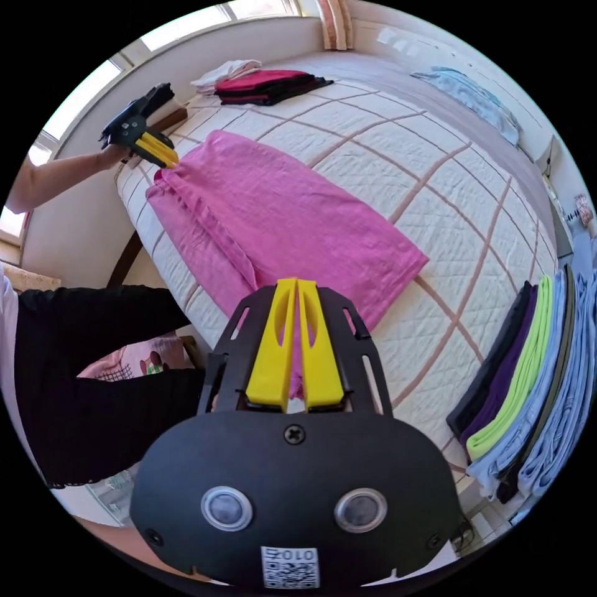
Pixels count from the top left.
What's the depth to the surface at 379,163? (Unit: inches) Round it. 10 in
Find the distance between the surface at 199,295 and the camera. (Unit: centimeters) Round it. 28 cm
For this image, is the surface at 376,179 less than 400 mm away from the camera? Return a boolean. true
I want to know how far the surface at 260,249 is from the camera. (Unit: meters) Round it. 0.26 m
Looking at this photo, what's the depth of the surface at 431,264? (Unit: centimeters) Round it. 22 cm
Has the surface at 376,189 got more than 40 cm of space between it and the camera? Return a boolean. false
